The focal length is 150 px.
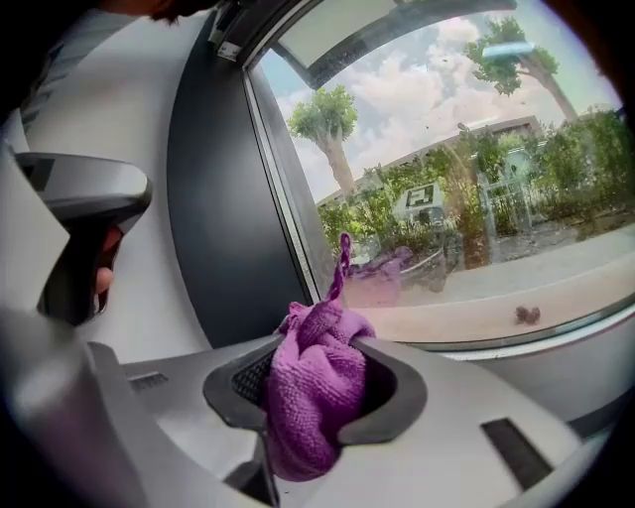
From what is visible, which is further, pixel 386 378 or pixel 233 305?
pixel 233 305

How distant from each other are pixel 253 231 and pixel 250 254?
0.03 metres

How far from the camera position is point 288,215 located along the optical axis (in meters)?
0.18

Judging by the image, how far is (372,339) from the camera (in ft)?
0.27

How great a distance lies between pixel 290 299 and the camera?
163 mm

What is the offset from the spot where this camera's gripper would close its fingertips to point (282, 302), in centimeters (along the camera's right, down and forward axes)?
(-3.1, -0.6, 5.0)

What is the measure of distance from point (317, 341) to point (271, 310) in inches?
3.06

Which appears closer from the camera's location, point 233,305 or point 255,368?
point 255,368

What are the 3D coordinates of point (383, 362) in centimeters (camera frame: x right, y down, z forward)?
(3.2, 5.0, 6.1)

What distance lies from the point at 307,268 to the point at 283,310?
0.06 meters

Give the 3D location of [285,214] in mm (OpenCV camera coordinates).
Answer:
(-40, -54, 177)

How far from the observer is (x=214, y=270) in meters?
0.12

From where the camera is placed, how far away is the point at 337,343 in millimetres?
81

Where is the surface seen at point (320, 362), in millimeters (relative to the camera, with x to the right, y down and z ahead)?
(2, 54, 69)

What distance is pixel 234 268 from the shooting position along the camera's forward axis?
130 millimetres

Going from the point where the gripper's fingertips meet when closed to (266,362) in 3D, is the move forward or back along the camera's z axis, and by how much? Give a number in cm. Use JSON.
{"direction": "back", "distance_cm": 3.2}

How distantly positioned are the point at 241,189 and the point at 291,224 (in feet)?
0.23

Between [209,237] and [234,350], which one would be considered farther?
[209,237]

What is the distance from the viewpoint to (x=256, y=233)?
0.15m

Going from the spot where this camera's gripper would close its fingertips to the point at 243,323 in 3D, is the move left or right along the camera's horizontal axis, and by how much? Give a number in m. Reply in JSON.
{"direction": "left", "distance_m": 0.062}

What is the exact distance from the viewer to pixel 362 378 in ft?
0.22

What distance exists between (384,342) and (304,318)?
0.170 ft

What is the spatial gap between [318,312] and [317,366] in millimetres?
32

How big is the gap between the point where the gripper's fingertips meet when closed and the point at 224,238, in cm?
11.0

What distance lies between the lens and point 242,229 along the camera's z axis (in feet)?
0.46
